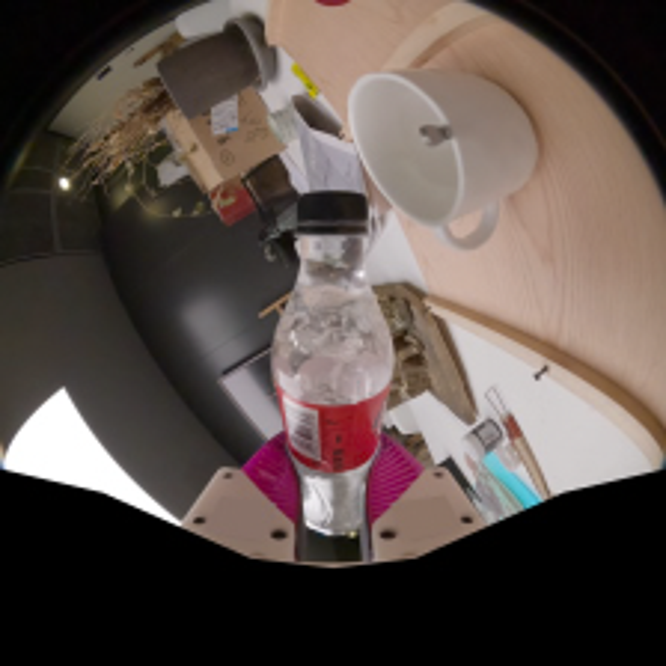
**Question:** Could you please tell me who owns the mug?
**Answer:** I'm sorry, but I can't tell who owns the mug from a photo.

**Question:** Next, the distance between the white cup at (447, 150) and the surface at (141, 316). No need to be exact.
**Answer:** 292 cm

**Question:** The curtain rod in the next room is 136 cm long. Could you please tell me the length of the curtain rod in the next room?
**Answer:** It is 136 cm.

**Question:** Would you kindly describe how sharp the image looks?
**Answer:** The image looks rather soft and low in resolution, though the main objects are still recognizable.

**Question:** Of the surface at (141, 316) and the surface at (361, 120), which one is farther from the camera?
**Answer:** the surface at (141, 316)

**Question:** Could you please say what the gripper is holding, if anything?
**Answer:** The gripper appears to be holding a clear plastic bottle with a black cap and a red label.

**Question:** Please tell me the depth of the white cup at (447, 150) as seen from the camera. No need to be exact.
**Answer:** 13 cm

